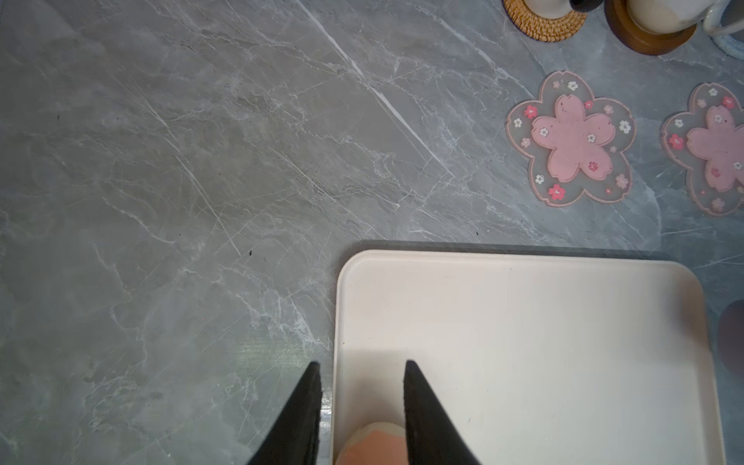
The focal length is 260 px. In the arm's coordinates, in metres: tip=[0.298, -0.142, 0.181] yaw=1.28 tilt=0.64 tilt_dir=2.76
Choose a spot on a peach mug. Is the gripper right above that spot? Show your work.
Peach mug: at (372, 444)
Going straight down, the gripper lands at: (347, 313)
Error right in the picture ≈ 0.019 m
Error up in the picture ≈ -0.089 m
Picture right, in the arm's axes = (cos(yaw), sin(yaw)) = (cos(1.28), sin(1.28)) = (0.287, 0.958)
Picture up, in the arm's axes = (-sin(yaw), cos(yaw)) = (-0.958, 0.287)
Move = error right × picture right + error up × picture up = 0.019 × (0.287, 0.958) + (-0.089) × (-0.958, 0.287) = (0.091, -0.007) m
New position = tip + move = (0.298, -0.142) + (0.091, -0.007) = (0.389, -0.149) m
Length of the move = √(0.091² + (-0.007)²) = 0.091 m
Lined up (within 0.02 m)? 0.091 ≥ 0.02, so no
